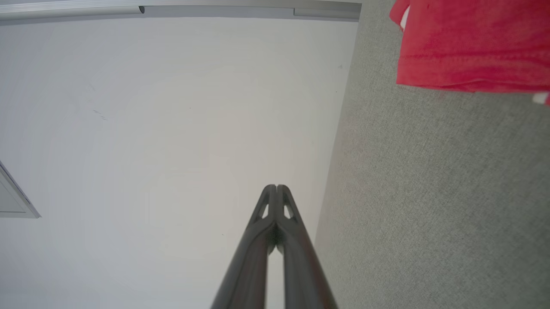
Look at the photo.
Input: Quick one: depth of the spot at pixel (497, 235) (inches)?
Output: 4.6 in.
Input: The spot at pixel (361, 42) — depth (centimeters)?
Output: 30.0 cm.
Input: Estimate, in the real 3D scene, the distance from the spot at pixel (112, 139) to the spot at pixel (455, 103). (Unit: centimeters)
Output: 75.4 cm.
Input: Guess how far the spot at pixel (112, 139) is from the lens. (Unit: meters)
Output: 0.608 m.
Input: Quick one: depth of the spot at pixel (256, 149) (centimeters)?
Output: 65.2 cm.
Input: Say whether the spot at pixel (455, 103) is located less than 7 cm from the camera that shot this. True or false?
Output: False.
